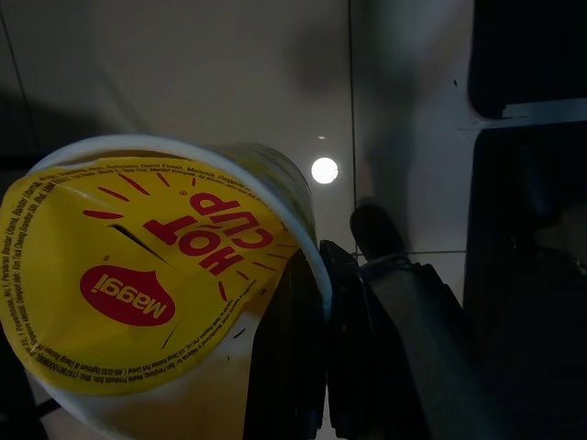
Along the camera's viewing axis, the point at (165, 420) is 109 mm out.
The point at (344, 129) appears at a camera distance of 597 mm.
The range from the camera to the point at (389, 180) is 608 mm.
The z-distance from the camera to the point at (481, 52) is 550 mm.
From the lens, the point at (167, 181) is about 100 mm away.
